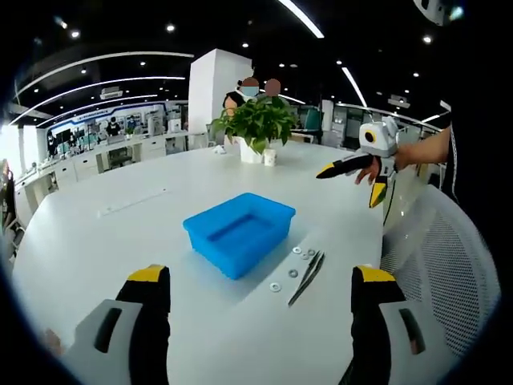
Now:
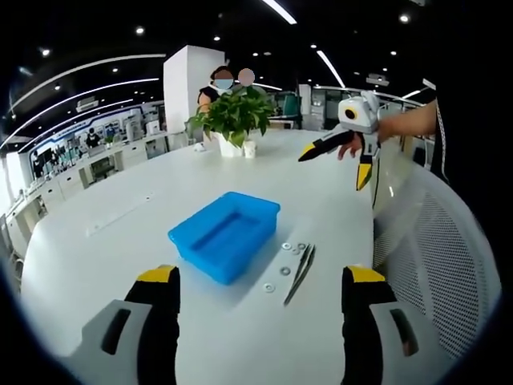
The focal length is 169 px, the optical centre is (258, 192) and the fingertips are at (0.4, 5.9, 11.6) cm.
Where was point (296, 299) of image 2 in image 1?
[301, 301]
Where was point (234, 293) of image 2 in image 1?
[241, 289]
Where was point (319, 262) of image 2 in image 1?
[327, 269]
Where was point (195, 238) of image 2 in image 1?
[208, 231]
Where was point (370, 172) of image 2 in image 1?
[384, 192]
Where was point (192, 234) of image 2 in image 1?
[207, 227]
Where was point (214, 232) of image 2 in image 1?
[228, 228]
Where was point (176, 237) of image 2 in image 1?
[191, 227]
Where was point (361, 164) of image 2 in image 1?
[375, 183]
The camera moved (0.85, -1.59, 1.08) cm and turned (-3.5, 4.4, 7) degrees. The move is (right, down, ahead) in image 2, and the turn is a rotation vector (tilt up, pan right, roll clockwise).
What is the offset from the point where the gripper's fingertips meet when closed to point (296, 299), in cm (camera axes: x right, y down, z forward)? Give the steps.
In image 1: (301, 301)
Lens distortion: noticeable, but triangulation still works here
With the camera's turn undone = (301, 301) rotated by (3.5, -4.4, -7) degrees = (298, 280)
Shift in y = 280 - 299 = -19 px
Pixels from centre = 280 - 192 = 88 px
Depth = (focal length · move down - pixels from centre · move ahead) / shift = (169 · (-1.59) - 88 · 1.08) / (-19) = (-268.71 - 95.04) / (-19) = -363.75 / (-19) = 19.1 cm
Right of the camera ≈ 5.2 cm
Down from the camera ≈ 14.6 cm
From the fingertips = (right, down, depth) - fingertips = (5.2, 14.6, 19.1) - (0.4, 5.9, 11.6) = (4.8, 8.7, 7.5) cm
Between the fingers? no
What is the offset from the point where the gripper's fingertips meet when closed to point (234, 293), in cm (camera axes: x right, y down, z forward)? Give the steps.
In image 1: (241, 289)
Lens distortion: too large to triangulate
Estimated depth ≈ 19.6 cm
Right of the camera ≈ -3.3 cm
Down from the camera ≈ 13.7 cm
From the fingertips = (right, down, depth) - fingertips = (-3.3, 13.7, 19.6) - (0.4, 5.9, 11.6) = (-3.7, 7.8, 8.0) cm
Between the fingers? no
